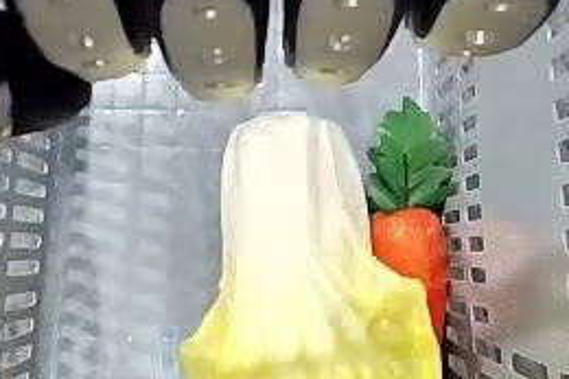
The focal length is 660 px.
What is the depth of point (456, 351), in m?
0.299
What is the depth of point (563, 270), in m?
0.206
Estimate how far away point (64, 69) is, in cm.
9.1
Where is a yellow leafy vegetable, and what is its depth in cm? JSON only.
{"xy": [311, 364], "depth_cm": 28.9}
